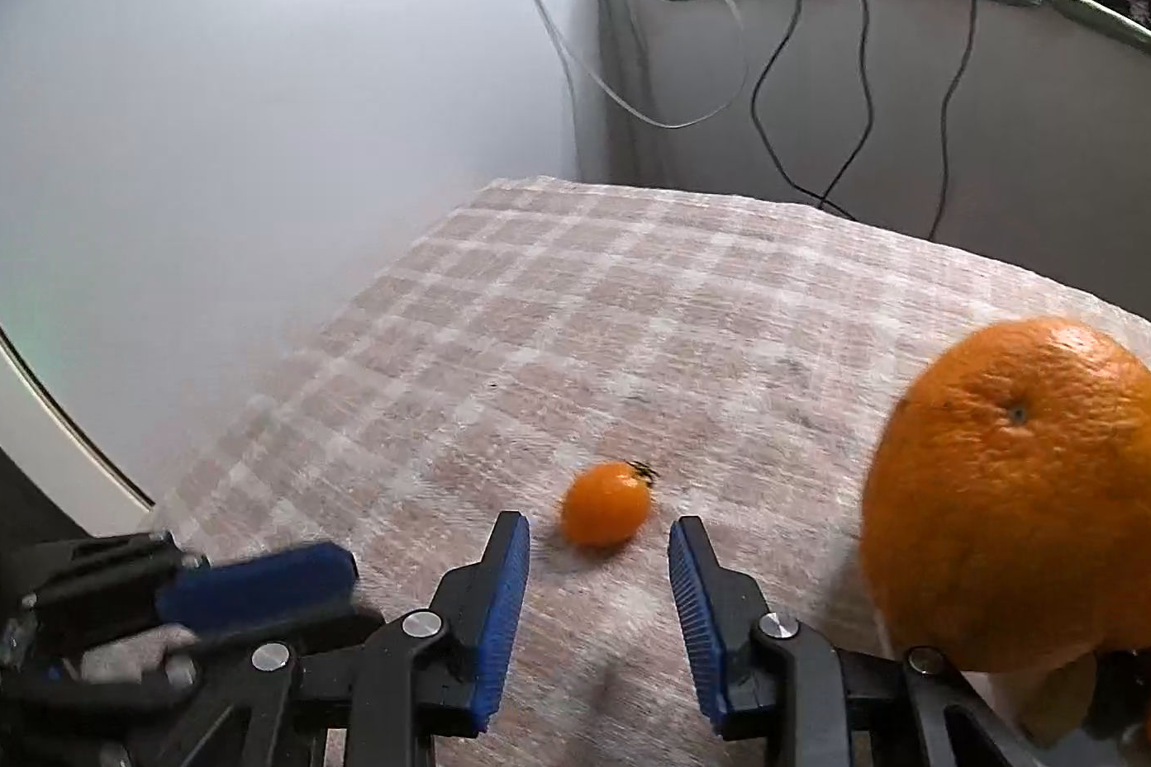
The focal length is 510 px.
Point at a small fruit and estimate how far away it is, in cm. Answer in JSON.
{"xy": [606, 503], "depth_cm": 14.8}
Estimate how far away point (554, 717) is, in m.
0.119
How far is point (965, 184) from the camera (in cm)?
39.3
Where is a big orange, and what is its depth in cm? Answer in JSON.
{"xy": [1020, 505], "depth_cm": 5.3}
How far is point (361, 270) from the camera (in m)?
0.325
